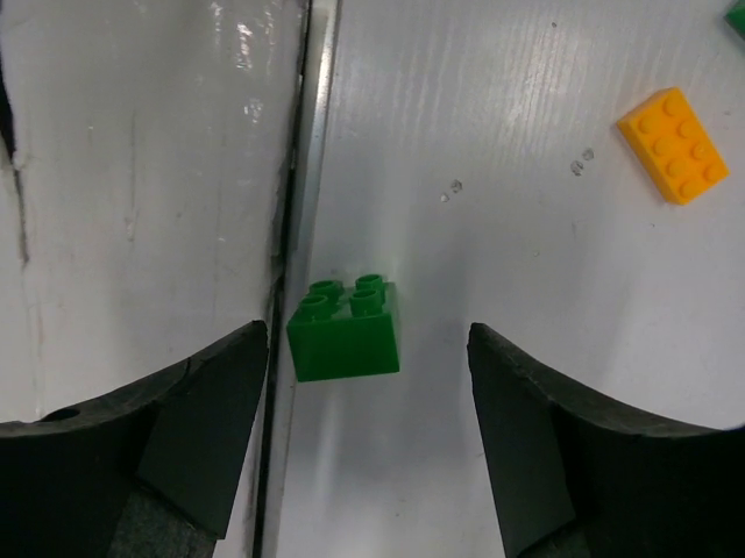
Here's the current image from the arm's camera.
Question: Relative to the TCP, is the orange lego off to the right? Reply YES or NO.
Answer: YES

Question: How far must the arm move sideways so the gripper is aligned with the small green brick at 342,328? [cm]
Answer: 0.6 centimeters left

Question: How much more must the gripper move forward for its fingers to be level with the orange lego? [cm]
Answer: 4.0 centimeters

